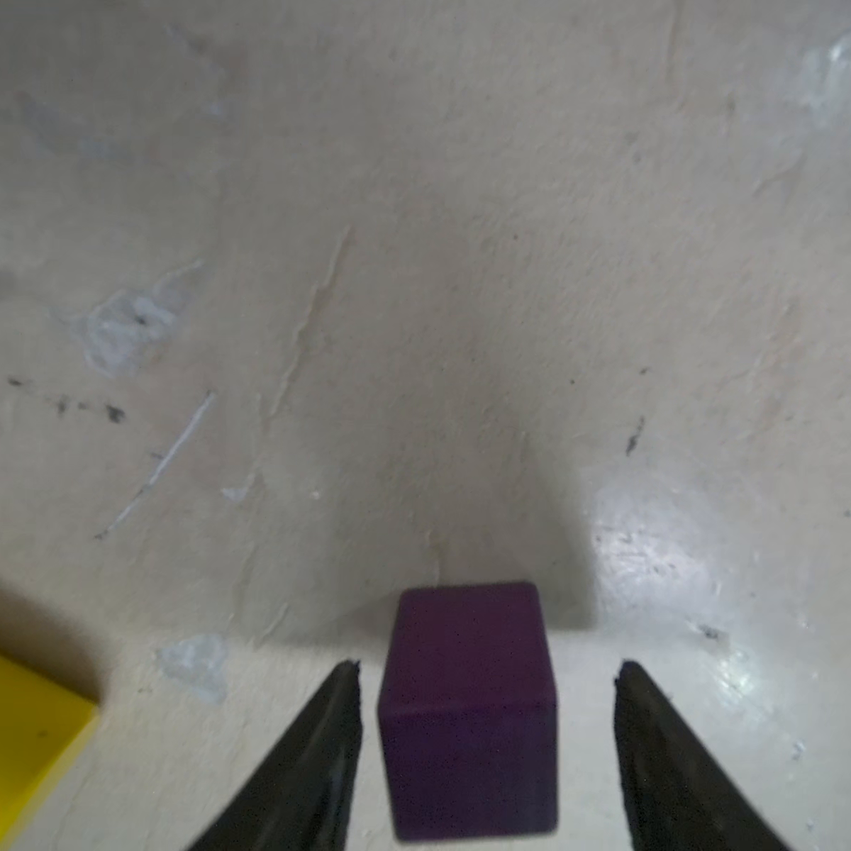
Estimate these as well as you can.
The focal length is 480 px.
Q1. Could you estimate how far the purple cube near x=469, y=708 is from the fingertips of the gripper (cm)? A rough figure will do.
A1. 2cm.

